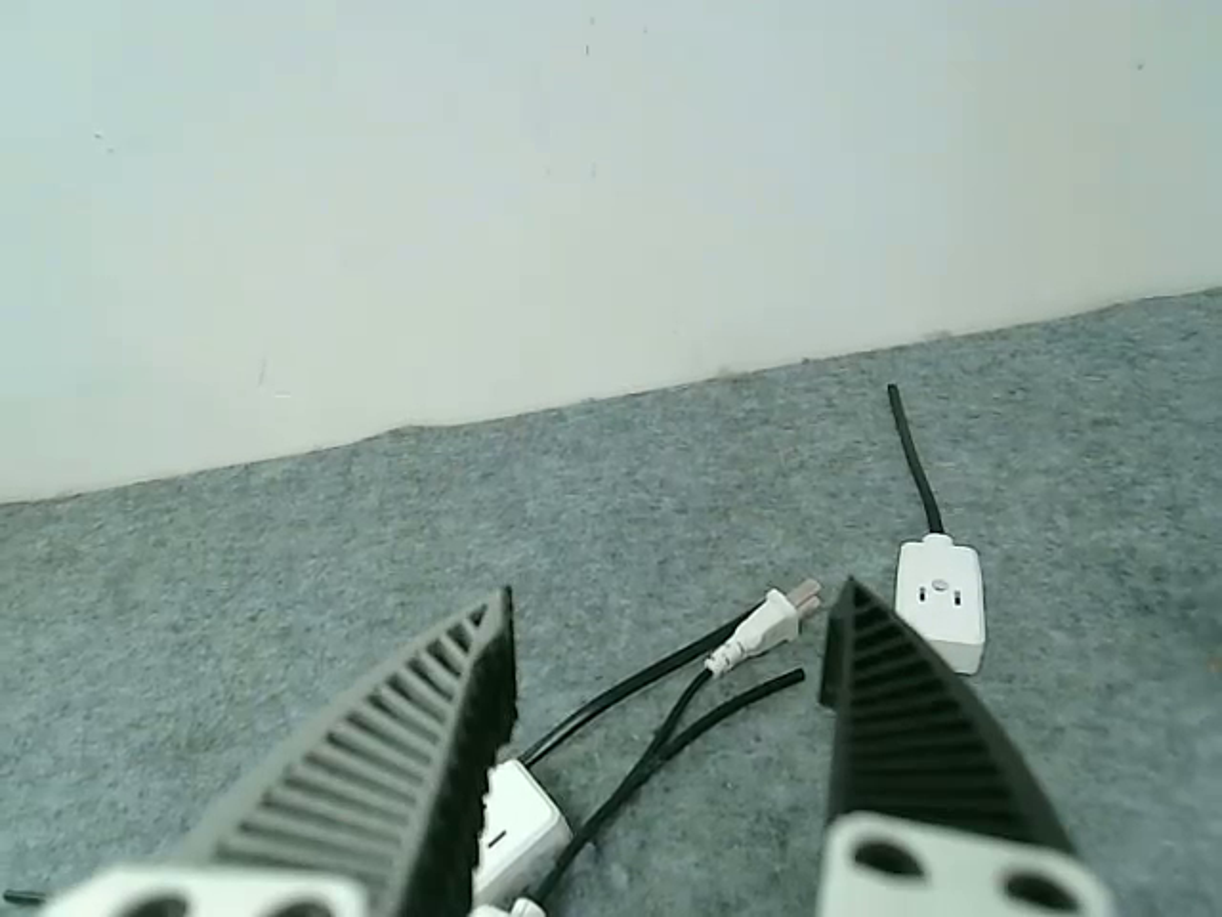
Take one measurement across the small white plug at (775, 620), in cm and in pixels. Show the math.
Actual size ≈ 4.7 cm
Edge pixels: (729, 671), (813, 580)
Apparent size = √((813 − 729)² + (671 − 580)²) = 124 px
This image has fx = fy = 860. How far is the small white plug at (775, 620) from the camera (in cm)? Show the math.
Depth = focal length × actual size ÷ apparent size = 860 × 4.7 ÷ 124 = 32.6 cm
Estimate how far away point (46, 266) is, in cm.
41.7
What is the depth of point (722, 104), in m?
0.40
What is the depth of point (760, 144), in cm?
41.7
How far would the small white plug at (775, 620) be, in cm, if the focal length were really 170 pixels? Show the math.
Depth = focal length × actual size ÷ apparent size = 170 × 4.7 ÷ 124 = 6.4 cm
